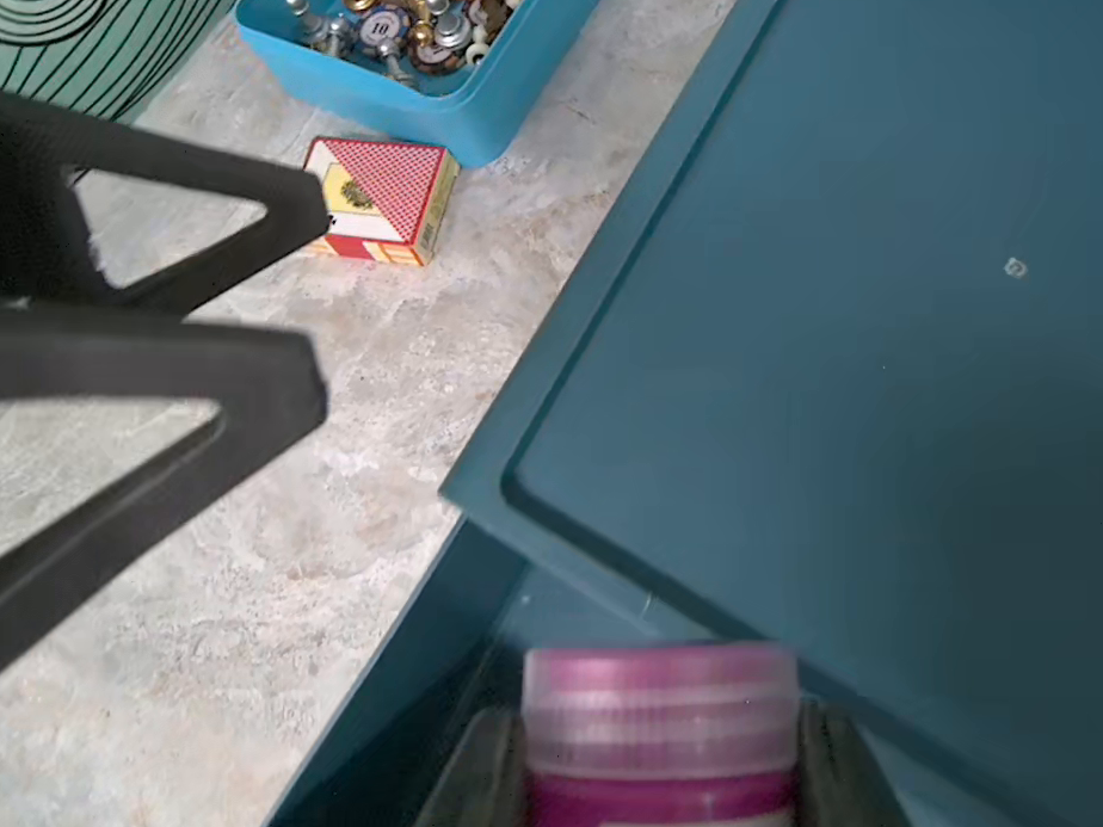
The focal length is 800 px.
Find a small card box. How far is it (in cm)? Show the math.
Location: (382, 202)
Edges: (369, 260), (384, 142)
Size in the image = √((384 − 369)² + (260 − 142)²) = 119 px
Real size ≈ 7.1 cm
Distance from the camera = focal length × real size / size in the image = 800 × 7.1 / 119 = 47.7 cm
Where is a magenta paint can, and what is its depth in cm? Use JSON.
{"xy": [658, 813], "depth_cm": 7.5}
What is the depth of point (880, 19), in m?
0.217
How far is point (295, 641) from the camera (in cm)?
39.6
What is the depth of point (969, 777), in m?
0.144
